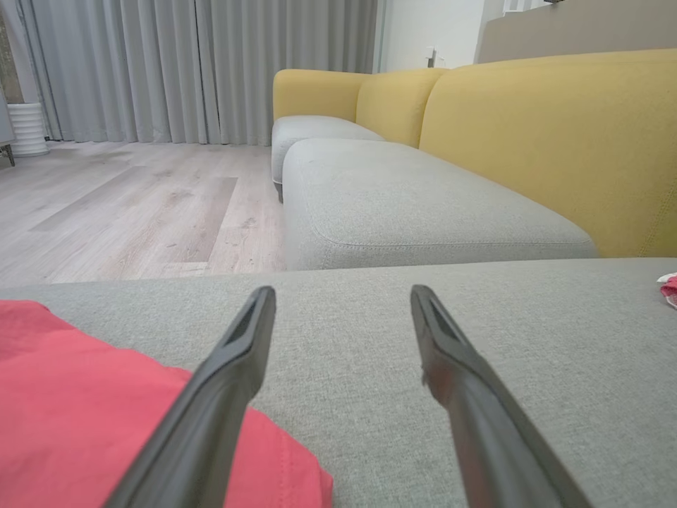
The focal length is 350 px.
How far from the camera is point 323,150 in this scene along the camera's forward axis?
1.15 metres

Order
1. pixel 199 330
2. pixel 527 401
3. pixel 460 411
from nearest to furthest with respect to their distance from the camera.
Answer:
pixel 460 411 → pixel 527 401 → pixel 199 330

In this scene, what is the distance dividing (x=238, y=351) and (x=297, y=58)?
11.922ft

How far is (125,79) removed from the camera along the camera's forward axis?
9.880 ft

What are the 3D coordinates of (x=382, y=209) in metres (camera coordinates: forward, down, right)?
(0.629, -0.080, 0.080)

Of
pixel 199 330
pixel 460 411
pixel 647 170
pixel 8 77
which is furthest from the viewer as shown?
pixel 8 77

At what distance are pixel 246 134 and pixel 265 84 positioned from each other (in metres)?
0.49

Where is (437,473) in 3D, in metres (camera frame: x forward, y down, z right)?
(0.161, 0.107, 0.048)

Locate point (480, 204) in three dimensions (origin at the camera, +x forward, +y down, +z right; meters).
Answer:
(0.677, -0.096, 0.278)

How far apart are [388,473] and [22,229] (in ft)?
5.66

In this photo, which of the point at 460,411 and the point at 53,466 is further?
the point at 53,466

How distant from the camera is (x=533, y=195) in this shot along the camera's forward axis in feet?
2.82

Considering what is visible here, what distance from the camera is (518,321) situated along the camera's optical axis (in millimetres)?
281

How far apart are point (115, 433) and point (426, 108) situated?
163.0cm

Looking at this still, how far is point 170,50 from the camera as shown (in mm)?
2996

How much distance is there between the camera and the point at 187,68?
307.3 cm

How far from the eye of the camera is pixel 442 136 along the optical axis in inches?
53.82

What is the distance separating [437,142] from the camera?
1.40m

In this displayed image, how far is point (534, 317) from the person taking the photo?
28.9cm

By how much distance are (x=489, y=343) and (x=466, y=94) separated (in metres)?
1.19

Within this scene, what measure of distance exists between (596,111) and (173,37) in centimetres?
335.6

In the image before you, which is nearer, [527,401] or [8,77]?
[527,401]

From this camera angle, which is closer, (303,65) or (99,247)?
(99,247)
